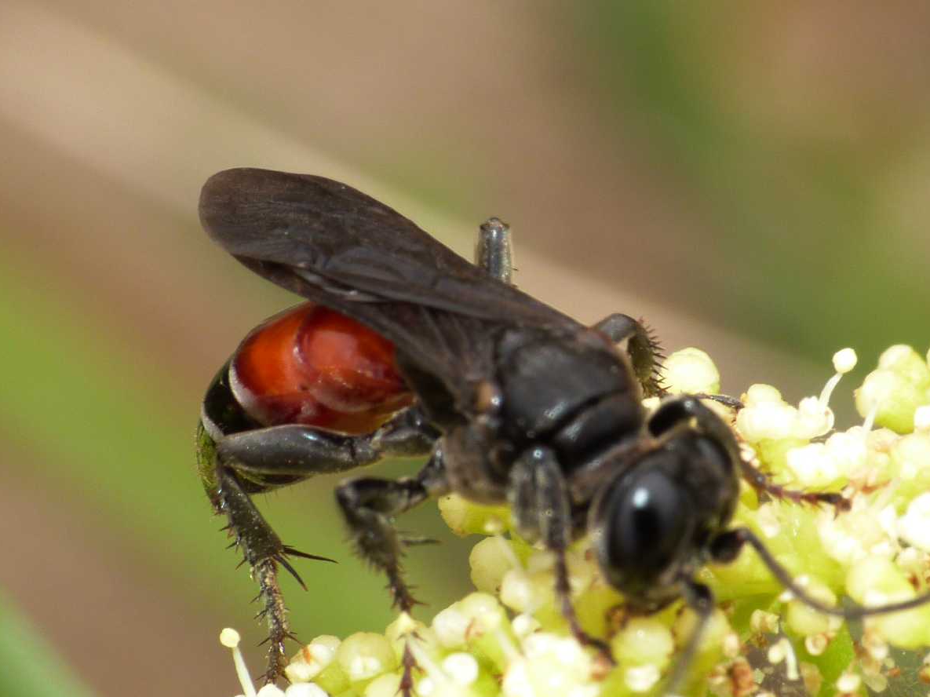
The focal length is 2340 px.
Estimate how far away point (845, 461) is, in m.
0.054
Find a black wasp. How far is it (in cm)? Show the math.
Pixel: (457, 405)
Edges: (203, 221), (922, 600)
Size in the image = sqrt((922 - 203)^2 + (600 - 221)^2) = 813 px
Physical size: about 2.0 cm
Distance = focal length * physical size / size in the image = 2340 * 2.0 / 813 = 5.8 cm
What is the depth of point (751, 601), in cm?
5.3
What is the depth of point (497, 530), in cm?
5.5
